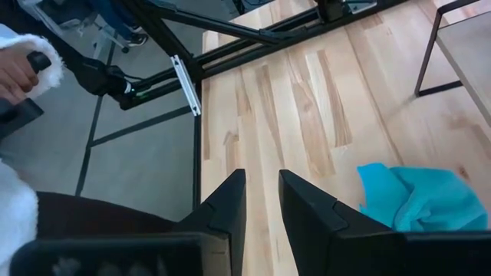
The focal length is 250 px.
how far to strafe and how far to raise or lower to aim at the cloth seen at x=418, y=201 20.5 cm right, 12.7 cm down
How far away from the viewer does the cloth sit? approx. 30.7 cm
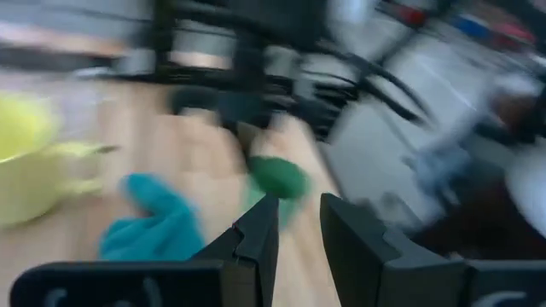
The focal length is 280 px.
How far away from the viewer does the yellow mug seen at x=25, y=162 sit? approx. 20.6 cm
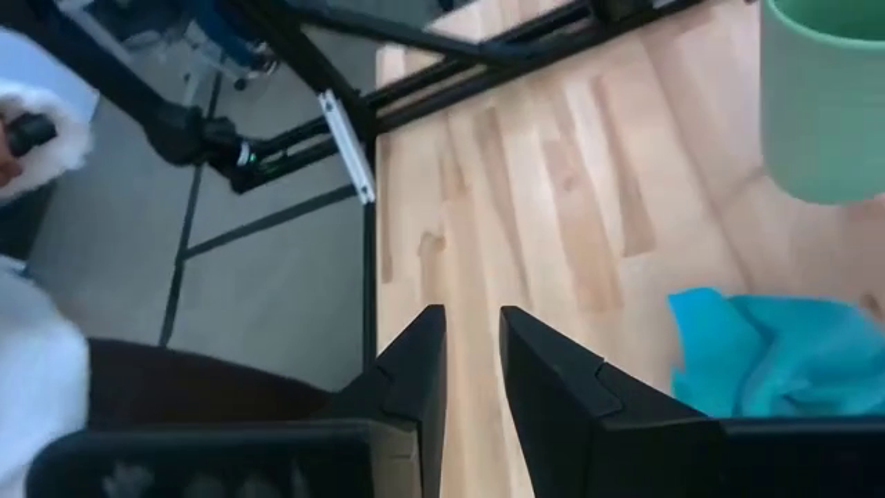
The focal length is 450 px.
How far away from the viewer does the teal cloth seen at x=795, y=352 sit? approx. 29.2 cm
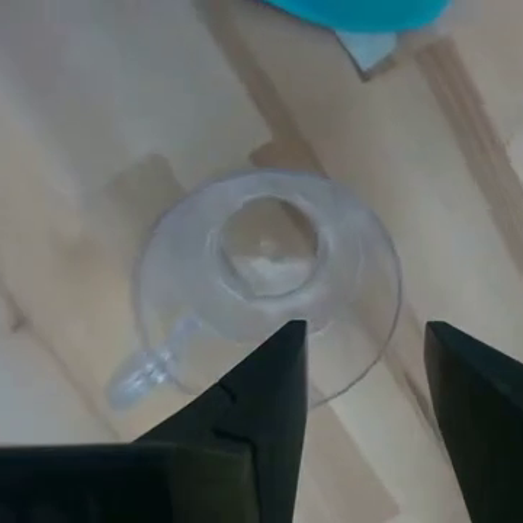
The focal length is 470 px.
How far away from the viewer does the handle seen at x=141, y=378 sit? approx. 21.3 cm
